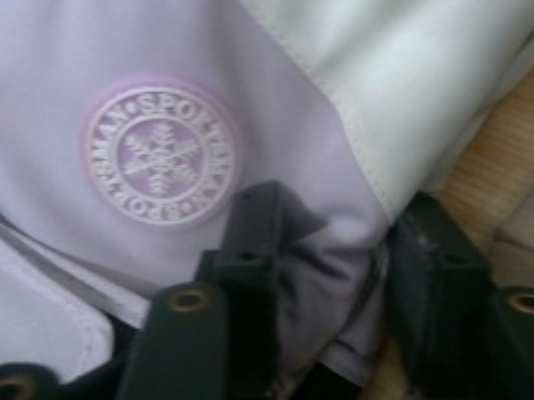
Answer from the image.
**I need the width of the round embroidered snowflake badge.**
approximately 2.9 cm

